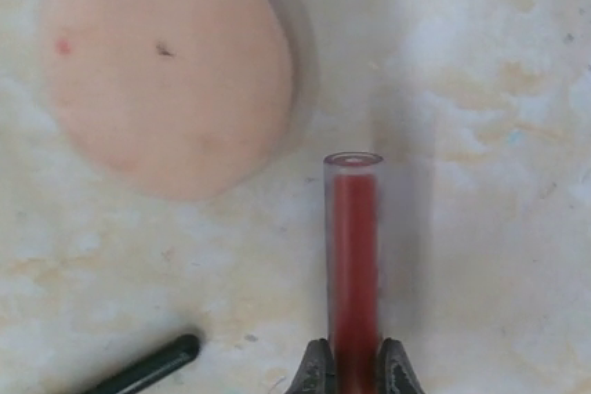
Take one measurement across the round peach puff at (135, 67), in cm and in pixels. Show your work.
Actual size: about 5.6 cm
Endpoints: (44, 67), (293, 67)
Apparent size = 293 - 44 = 249 px
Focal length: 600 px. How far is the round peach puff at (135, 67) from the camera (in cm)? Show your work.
Depth = focal length * actual size / apparent size = 600 * 5.6 / 249 = 13.5 cm
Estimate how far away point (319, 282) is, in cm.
15.7
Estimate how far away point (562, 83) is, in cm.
13.1
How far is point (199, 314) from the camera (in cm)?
16.6
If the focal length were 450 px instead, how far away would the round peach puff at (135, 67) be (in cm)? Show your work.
Depth = focal length * actual size / apparent size = 450 * 5.6 / 249 = 10.1 cm
